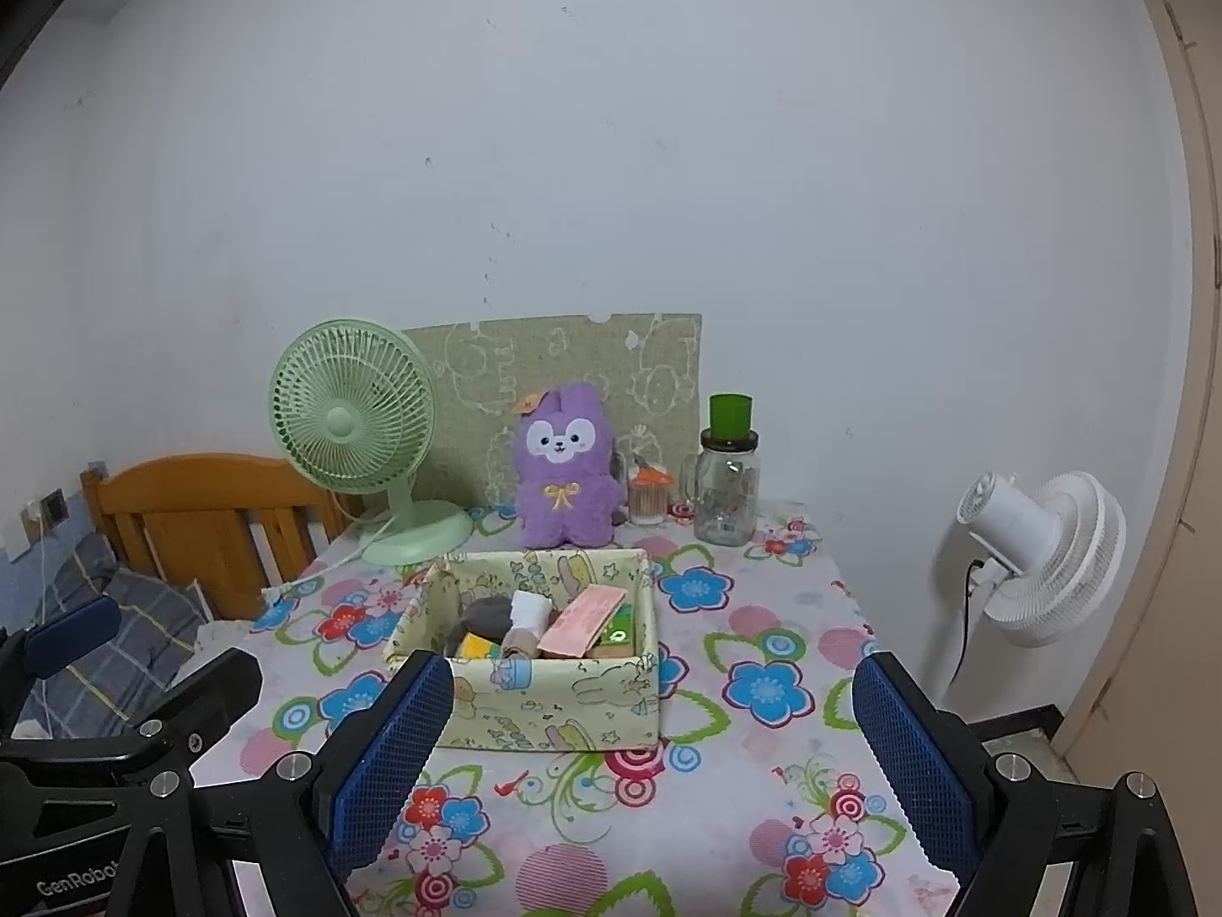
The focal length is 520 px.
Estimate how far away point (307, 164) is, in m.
0.543
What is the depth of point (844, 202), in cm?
60.3
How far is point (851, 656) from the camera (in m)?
0.463
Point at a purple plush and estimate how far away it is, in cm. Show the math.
Position in the image: (569, 496)
Opposite edges: (516, 468), (610, 463)
Size in the image = √((610 − 516)² + (468 − 463)²) = 94 px
Physical size ≈ 12.5 cm
Depth = focal length × physical size / size in the image = 520 × 12.5 / 94 = 69.1 cm
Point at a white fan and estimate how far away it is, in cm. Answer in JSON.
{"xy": [1056, 545], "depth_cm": 58.7}
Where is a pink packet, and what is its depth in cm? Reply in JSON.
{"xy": [573, 633], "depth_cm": 39.3}
